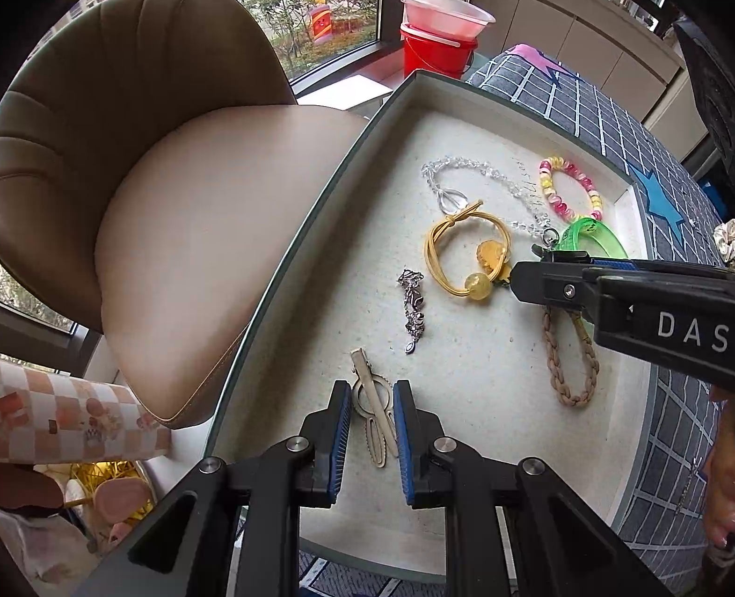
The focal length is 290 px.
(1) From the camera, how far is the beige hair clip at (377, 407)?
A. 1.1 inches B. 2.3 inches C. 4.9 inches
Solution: C.
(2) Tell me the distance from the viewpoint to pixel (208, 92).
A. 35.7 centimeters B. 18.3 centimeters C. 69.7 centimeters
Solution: A.
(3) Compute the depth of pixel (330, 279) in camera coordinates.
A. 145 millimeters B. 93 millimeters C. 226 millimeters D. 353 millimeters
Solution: A.
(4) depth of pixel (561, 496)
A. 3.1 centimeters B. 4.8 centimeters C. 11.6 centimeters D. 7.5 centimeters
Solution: B.
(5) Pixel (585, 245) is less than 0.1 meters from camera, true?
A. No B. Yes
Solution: A.
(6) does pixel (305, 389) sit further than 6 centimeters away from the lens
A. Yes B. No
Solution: A.
